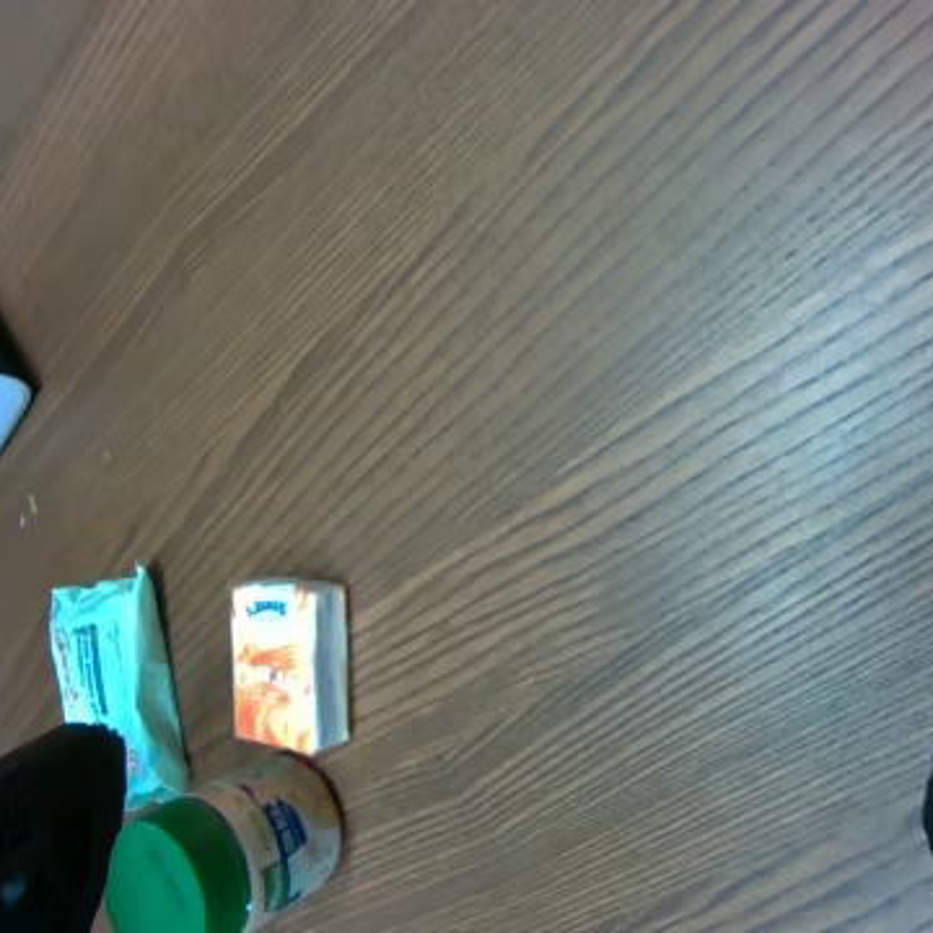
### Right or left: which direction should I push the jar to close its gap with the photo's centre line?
right

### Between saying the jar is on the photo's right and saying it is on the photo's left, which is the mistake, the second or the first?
the first

